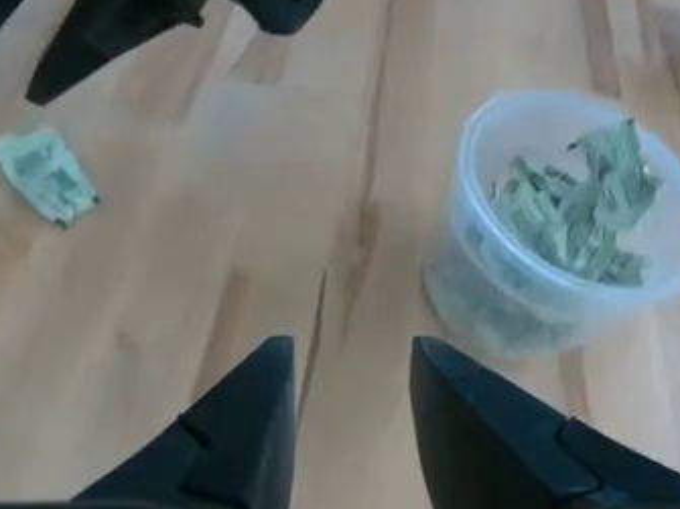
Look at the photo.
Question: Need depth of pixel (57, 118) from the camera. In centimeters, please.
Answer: 33 centimetres.

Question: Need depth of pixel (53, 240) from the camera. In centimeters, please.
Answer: 29 centimetres.

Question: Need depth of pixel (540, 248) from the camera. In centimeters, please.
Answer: 28 centimetres.

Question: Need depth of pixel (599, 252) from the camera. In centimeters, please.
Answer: 27 centimetres.

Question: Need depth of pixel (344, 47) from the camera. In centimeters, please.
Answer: 41 centimetres.

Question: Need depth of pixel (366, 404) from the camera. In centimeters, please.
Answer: 28 centimetres.

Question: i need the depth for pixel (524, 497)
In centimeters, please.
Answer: 7 centimetres.

